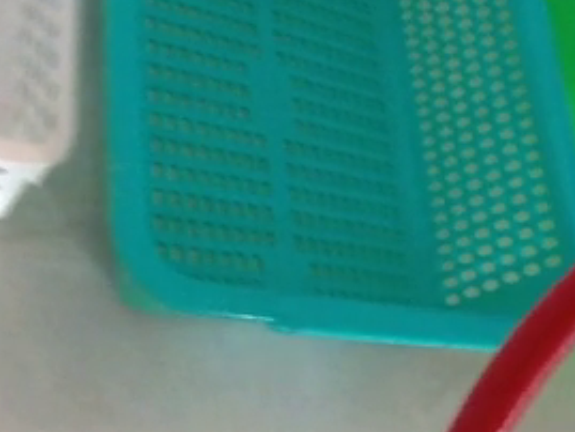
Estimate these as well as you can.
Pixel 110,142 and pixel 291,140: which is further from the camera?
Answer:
Pixel 291,140.
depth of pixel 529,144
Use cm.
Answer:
47.2 cm.
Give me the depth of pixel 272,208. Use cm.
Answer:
47.0 cm.
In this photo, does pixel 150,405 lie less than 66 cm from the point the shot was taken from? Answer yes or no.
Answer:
Yes.
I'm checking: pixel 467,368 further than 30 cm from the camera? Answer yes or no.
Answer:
Yes.
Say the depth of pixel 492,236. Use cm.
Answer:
47.7 cm.
